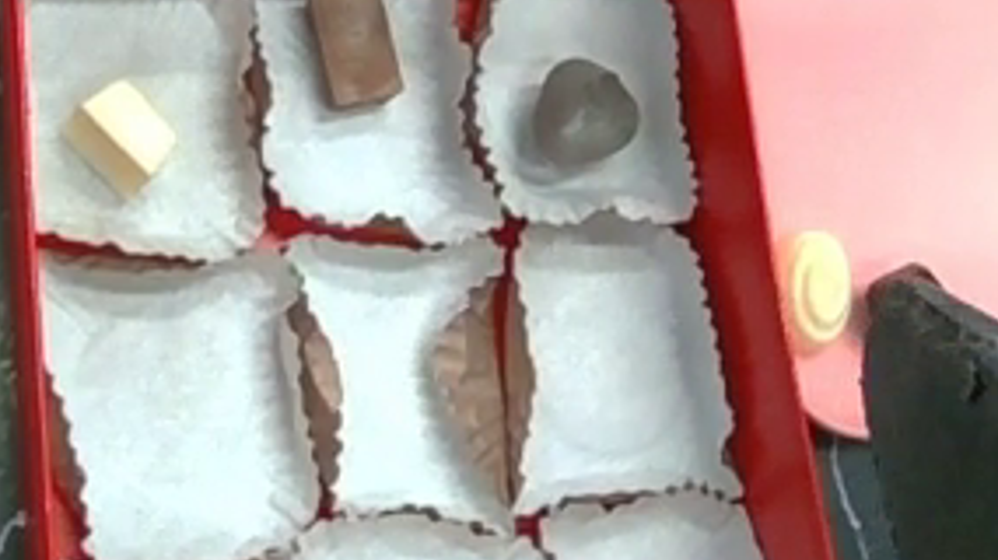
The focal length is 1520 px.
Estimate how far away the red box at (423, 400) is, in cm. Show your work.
Real size ≈ 20.5 cm
Endpoints: (27, 432), (788, 371)
Size in the image = √((788 − 27)² + (432 − 371)²) = 763 px
Distance from the camera = focal length × real size / size in the image = 1520 × 20.5 / 763 = 40.8 cm
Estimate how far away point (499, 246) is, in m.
0.433
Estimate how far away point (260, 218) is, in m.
0.423
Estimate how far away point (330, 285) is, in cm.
42.3
